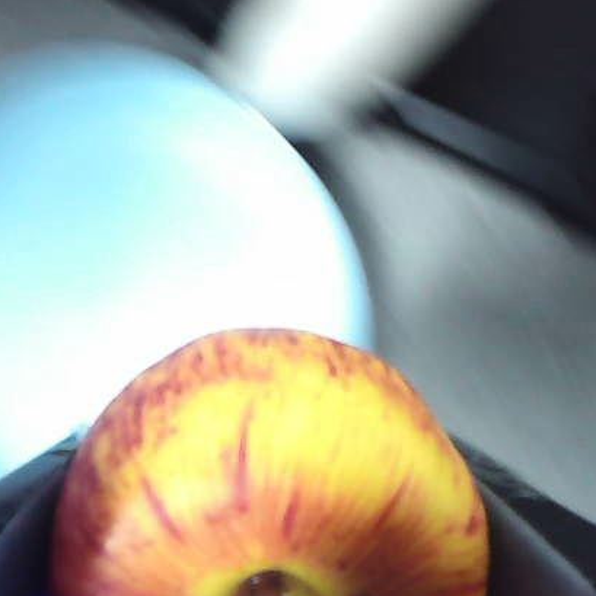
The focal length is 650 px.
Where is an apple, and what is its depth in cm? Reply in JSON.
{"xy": [268, 474], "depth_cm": 8.6}
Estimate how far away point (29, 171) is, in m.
0.285
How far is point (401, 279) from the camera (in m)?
0.262
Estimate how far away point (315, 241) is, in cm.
25.2
